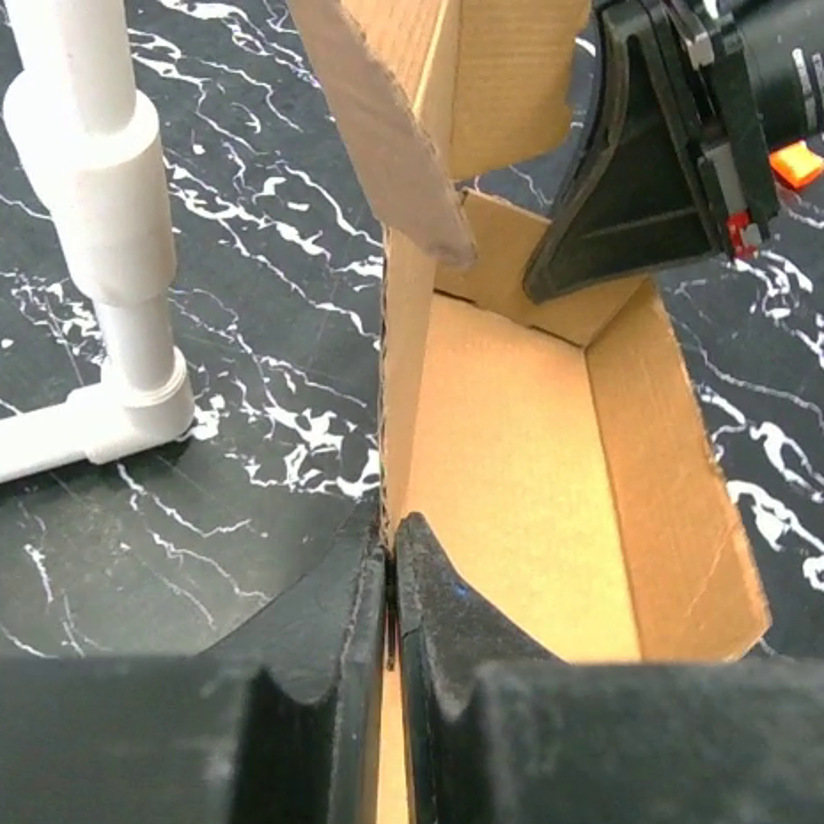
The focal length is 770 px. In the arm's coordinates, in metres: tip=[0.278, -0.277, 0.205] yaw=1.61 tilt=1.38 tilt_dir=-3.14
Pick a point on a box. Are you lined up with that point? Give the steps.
Box: at (544, 443)
Where the gripper would land if it went straight down: (317, 693)
Error right in the picture ≈ 0.083 m
Error up in the picture ≈ 0.090 m
Picture right, in the arm's axes = (cos(yaw), sin(yaw)) = (cos(1.61), sin(1.61)) = (-0.039, 0.999)
Picture up, in the arm's axes = (-sin(yaw), cos(yaw)) = (-0.999, -0.039)
Move = error right * picture right + error up * picture up = 0.083 * (-0.039, 0.999) + 0.090 * (-0.999, -0.039) = (-0.093, 0.079) m
Goal = tip + move = (0.278, -0.277) + (-0.093, 0.079) = (0.185, -0.198) m
Distance to move = sqrt((-0.093)^2 + 0.079^2) = 0.122 m
Lined up (within 0.02 m)? 0.122 >= 0.02, so no
